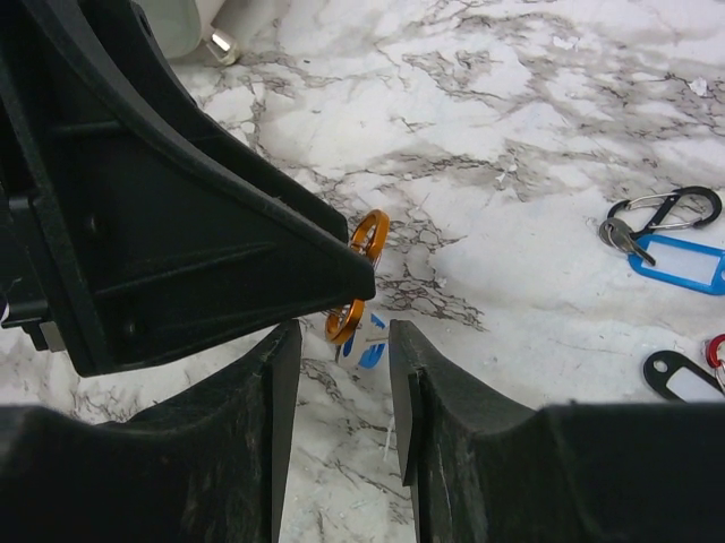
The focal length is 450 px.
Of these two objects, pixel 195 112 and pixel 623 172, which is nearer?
pixel 195 112

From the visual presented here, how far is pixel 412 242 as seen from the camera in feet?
0.91

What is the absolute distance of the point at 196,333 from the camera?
130mm

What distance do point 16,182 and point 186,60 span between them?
1.299ft

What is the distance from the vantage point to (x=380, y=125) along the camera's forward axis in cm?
32.2

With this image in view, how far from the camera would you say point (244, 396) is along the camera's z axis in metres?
0.08

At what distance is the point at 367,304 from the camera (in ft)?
0.90

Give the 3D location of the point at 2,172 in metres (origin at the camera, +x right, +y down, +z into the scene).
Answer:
(-0.084, -0.023, 0.102)

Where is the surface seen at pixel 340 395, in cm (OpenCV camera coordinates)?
(-1.4, 7.0, 25.8)

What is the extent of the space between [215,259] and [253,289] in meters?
0.01

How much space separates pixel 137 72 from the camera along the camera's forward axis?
6.12 inches

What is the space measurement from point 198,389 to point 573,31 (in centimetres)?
32.6

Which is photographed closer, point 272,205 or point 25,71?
point 25,71

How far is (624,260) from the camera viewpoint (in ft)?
0.76

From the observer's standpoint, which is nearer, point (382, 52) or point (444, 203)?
point (444, 203)

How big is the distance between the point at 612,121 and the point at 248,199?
0.24 meters

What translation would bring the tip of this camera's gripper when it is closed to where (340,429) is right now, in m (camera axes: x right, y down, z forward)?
(-0.007, 0.069, 0.101)

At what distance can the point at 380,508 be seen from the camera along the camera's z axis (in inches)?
8.98

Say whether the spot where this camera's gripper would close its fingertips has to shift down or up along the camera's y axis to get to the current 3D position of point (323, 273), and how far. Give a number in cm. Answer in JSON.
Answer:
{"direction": "up", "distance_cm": 1.8}

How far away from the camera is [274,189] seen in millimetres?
181

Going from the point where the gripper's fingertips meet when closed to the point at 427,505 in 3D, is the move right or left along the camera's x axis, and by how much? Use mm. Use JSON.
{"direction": "right", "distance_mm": 18}

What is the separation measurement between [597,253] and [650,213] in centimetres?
3.5

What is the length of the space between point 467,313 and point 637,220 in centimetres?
10.3

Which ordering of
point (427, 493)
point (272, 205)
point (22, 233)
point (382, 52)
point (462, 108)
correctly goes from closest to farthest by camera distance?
point (427, 493), point (22, 233), point (272, 205), point (462, 108), point (382, 52)

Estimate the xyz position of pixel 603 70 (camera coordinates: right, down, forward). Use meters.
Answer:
(0.149, -0.127, 0.275)

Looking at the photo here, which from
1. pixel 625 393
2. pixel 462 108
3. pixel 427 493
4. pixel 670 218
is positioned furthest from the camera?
pixel 462 108

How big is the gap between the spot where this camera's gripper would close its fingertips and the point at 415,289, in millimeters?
122
